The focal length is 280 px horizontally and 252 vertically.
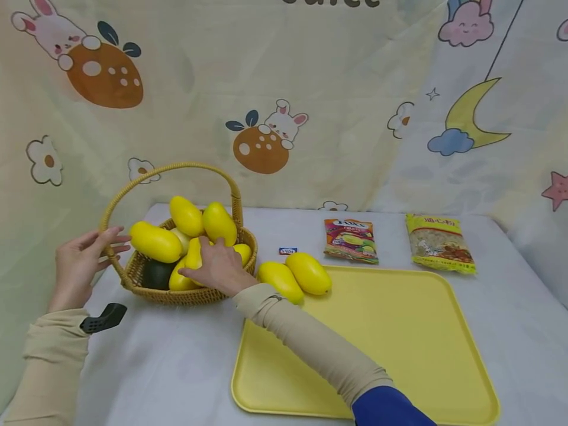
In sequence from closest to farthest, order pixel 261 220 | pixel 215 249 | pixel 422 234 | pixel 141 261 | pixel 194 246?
pixel 215 249, pixel 194 246, pixel 141 261, pixel 422 234, pixel 261 220

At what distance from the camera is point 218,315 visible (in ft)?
1.806

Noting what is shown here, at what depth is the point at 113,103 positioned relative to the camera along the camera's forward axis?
59.7 cm

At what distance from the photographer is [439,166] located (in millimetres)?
674

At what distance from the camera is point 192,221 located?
60.6 cm

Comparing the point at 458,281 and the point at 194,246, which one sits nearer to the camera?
the point at 194,246

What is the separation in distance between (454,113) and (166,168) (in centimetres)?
59.6

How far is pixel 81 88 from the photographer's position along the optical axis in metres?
0.569

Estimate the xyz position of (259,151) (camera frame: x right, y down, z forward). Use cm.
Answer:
(-5.7, -16.2, 66.5)

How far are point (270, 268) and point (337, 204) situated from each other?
0.311m

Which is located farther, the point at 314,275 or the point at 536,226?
the point at 536,226

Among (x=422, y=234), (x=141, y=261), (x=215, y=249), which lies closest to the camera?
(x=215, y=249)

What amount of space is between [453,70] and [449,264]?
45.3 cm

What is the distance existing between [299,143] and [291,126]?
50 mm

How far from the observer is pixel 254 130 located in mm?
627

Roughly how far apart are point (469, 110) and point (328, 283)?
516 millimetres

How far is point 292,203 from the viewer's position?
799 millimetres

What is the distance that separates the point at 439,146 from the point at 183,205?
61.6cm

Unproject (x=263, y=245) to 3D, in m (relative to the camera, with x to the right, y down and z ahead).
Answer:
(-0.052, 0.094, 0.724)

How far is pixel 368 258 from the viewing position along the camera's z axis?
2.103ft

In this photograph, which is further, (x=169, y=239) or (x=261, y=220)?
(x=261, y=220)

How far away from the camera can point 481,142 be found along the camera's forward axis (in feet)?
2.038

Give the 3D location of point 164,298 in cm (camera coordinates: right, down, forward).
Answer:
(-21.8, 17.4, 52.6)
